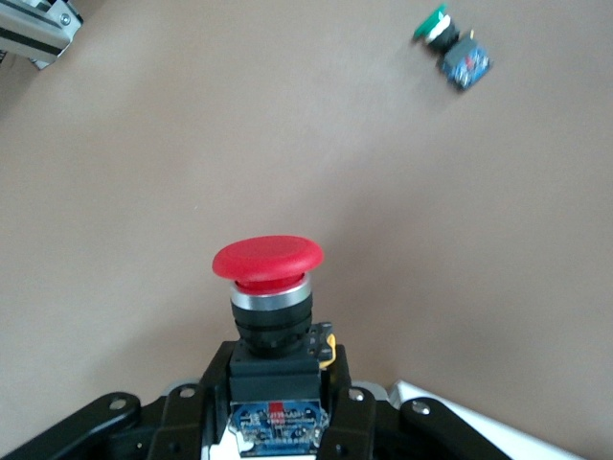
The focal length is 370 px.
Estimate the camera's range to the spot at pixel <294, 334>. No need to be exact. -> 0.13 meters
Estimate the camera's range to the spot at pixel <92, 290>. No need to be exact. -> 0.49 meters
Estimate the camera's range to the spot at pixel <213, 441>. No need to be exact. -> 0.12 meters
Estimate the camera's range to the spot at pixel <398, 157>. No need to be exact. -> 0.42 meters
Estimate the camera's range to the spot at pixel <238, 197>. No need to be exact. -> 0.44 meters
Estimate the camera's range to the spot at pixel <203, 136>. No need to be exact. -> 0.43 meters
